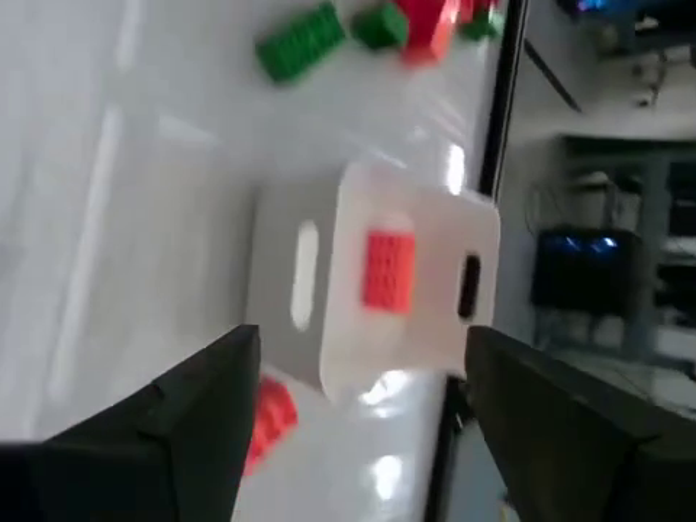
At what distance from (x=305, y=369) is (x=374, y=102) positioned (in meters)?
0.237

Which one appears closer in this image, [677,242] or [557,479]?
[557,479]

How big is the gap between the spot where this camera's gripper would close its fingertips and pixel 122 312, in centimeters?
19.2

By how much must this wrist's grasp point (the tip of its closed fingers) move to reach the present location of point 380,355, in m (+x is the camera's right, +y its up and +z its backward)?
(0.023, -0.062, -0.293)

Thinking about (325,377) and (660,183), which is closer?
(325,377)

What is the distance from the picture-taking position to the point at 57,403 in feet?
0.756

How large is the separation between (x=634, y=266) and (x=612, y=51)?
58.56 inches

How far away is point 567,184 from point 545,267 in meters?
0.610

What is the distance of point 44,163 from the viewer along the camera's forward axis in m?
0.218

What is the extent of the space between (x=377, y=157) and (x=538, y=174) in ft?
9.235

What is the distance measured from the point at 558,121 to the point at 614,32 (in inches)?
27.90

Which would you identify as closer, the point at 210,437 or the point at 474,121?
the point at 210,437

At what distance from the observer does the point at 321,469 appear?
0.380 metres

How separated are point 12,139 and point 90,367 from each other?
0.391 feet

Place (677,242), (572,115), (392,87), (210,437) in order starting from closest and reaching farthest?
(210,437) < (392,87) < (677,242) < (572,115)

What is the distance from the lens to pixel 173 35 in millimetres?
261

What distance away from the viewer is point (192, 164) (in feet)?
0.904

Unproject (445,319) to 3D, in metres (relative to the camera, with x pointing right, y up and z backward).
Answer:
(0.086, -0.052, -0.424)

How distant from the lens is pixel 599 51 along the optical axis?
340.0 cm

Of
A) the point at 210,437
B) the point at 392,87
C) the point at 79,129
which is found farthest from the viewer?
the point at 392,87

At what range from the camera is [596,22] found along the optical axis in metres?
3.189

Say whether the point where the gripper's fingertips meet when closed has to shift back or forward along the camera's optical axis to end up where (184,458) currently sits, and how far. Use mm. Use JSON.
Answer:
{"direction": "back", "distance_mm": 48}

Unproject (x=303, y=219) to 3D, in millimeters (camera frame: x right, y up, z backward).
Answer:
(-26, 24, -273)

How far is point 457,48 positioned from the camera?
48.3 cm

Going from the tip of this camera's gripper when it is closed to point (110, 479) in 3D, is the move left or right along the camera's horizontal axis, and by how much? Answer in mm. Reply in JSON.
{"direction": "left", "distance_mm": 27}

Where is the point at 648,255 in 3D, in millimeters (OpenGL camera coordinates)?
(1732, 29, -2799)

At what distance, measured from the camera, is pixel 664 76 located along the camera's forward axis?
3.252 meters
